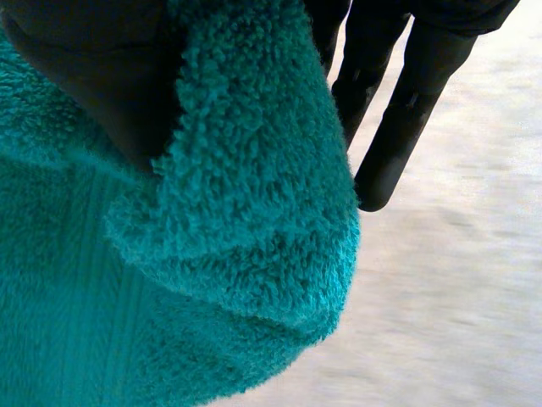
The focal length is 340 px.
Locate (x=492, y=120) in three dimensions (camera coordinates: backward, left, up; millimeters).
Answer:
(-569, -386, 137)

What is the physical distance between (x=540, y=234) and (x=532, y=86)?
0.874 feet

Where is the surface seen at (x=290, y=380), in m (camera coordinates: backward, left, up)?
(-0.478, -0.032, -0.259)

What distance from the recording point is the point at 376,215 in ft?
1.77

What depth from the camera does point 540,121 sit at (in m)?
0.56

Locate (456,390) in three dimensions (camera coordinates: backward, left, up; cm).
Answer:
(-45.5, -26.0, -26.1)

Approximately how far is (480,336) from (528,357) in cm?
6.3

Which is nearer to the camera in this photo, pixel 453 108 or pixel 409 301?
pixel 409 301

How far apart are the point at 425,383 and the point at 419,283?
0.447 feet

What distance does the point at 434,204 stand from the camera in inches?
21.06

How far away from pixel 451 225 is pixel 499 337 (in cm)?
16.7

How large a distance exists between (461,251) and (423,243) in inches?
2.24

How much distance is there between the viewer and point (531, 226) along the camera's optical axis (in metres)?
0.51

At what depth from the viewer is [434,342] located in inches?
18.71

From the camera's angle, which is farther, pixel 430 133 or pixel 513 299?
pixel 430 133

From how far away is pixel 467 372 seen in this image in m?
0.46

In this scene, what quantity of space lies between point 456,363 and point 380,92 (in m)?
0.45

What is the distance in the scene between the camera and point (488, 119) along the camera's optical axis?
1.872ft

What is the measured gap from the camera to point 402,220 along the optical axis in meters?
0.53

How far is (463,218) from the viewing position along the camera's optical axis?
52.5cm
